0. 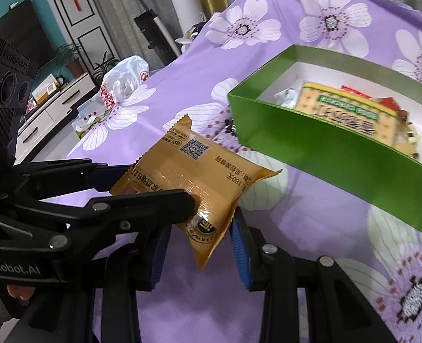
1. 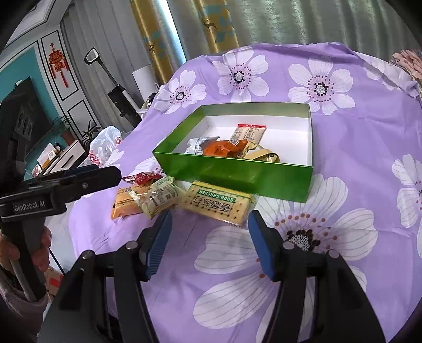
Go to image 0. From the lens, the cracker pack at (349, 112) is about 131mm away.
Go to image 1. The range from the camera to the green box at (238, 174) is 227mm.
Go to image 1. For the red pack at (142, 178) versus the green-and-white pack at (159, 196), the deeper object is the red pack.
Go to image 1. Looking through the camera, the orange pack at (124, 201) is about 266mm away.
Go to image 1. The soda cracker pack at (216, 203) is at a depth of 229mm.
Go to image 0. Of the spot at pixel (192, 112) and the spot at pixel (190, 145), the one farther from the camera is the spot at pixel (192, 112).
